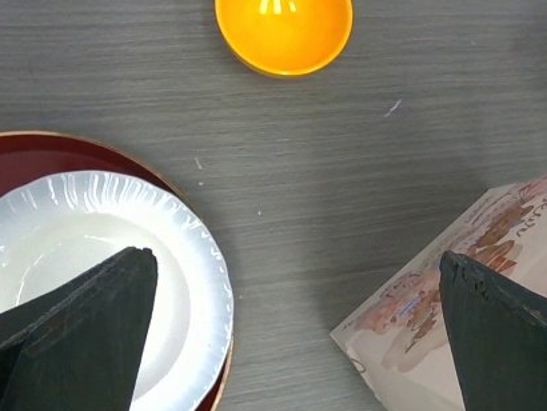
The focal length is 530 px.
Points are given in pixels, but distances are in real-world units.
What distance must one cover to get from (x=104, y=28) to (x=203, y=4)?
0.088m

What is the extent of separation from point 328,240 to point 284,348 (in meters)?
0.101

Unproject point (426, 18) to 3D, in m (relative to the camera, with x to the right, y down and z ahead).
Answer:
(0.150, -0.184, 0.500)

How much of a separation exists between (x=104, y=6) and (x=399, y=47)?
0.885 feet

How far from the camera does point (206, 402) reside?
0.415 meters

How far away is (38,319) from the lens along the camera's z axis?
9.4cm

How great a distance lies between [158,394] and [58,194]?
165mm

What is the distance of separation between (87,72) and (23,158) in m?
0.088

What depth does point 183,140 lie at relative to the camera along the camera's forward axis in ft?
1.494

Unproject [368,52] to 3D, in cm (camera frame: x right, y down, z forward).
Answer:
(9.0, -14.5, 48.8)

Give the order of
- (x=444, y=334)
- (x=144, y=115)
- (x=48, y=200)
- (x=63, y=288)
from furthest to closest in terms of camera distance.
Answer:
(x=144, y=115) → (x=48, y=200) → (x=444, y=334) → (x=63, y=288)

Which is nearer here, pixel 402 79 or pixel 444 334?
pixel 444 334

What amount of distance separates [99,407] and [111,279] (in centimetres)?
2.7

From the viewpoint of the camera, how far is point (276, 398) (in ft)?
1.465

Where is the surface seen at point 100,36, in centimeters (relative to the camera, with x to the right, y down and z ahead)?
(-14.7, -14.4, 45.3)

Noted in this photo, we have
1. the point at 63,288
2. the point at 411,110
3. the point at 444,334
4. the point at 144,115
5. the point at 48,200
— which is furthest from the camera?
the point at 411,110

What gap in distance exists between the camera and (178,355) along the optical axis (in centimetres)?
40.7

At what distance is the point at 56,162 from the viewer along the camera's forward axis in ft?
1.412

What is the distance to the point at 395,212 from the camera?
1.565 feet

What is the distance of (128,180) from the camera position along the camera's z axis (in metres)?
0.401

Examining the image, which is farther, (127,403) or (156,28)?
(156,28)

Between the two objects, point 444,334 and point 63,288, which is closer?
point 63,288

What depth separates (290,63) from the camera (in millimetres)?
442
